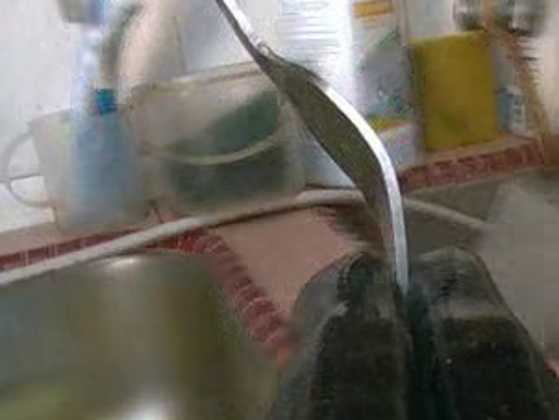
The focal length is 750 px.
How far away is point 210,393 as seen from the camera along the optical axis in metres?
0.48

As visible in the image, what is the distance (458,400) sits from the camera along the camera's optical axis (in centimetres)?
6.5

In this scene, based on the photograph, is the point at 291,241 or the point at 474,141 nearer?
the point at 291,241

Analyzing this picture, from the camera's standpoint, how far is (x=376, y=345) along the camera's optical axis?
0.07 metres

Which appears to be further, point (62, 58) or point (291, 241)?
point (62, 58)

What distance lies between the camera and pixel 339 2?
49.4cm

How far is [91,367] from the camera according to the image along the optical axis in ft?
1.68

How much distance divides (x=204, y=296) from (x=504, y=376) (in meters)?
0.40

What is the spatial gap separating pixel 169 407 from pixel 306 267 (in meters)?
0.18

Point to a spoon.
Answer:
[298,87]

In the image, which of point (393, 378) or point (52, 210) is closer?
point (393, 378)

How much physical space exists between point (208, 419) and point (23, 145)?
0.782 ft

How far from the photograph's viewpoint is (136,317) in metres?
0.51

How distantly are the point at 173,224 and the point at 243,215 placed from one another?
4.6 cm

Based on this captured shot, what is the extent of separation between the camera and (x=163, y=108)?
0.48 m

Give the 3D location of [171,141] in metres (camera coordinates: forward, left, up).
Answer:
(0.479, 0.067, 0.043)

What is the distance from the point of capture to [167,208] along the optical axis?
508 mm

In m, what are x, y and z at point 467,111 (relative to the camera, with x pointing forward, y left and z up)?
(0.609, -0.155, 0.081)
